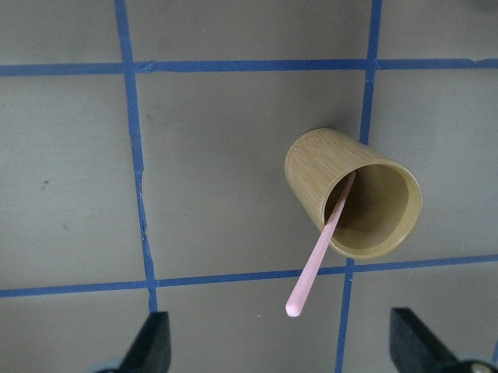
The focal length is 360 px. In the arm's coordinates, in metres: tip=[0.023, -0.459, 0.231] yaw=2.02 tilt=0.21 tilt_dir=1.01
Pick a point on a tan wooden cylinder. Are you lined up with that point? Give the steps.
Tan wooden cylinder: pixel (381, 213)
Where the gripper would land: (236, 179)
Error right in the picture ≈ 0.119 m
Error up in the picture ≈ -0.013 m
Picture right, in the arm's axes = (cos(yaw), sin(yaw)) = (cos(2.02), sin(2.02)) = (-0.434, 0.901)
Picture up, in the arm's axes = (-sin(yaw), cos(yaw)) = (-0.901, -0.434)
Move = error right × picture right + error up × picture up = 0.119 × (-0.434, 0.901) + (-0.013) × (-0.901, -0.434) = (-0.040, 0.113) m
New position = tip + move = (0.023, -0.459) + (-0.040, 0.113) = (-0.017, -0.346) m
Length of the move = √((-0.040)² + 0.113²) = 0.120 m
Lined up (within 0.02 m)? 0.120 ≥ 0.02, so no
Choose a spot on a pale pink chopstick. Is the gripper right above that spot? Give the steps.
Pale pink chopstick: pixel (298, 297)
Where the gripper would land: (236, 179)
Error right in the picture ≈ 0.017 m
Error up in the picture ≈ -0.013 m
Picture right, in the arm's axes = (cos(yaw), sin(yaw)) = (cos(2.02), sin(2.02)) = (-0.434, 0.901)
Picture up, in the arm's axes = (-sin(yaw), cos(yaw)) = (-0.901, -0.434)
Move = error right × picture right + error up × picture up = 0.017 × (-0.434, 0.901) + (-0.013) × (-0.901, -0.434) = (0.004, 0.021) m
New position = tip + move = (0.023, -0.459) + (0.004, 0.021) = (0.027, -0.438) m
Length of the move = √(0.004² + 0.021²) = 0.021 m
Lined up (within 0.02 m)? 0.021 ≥ 0.02, so no
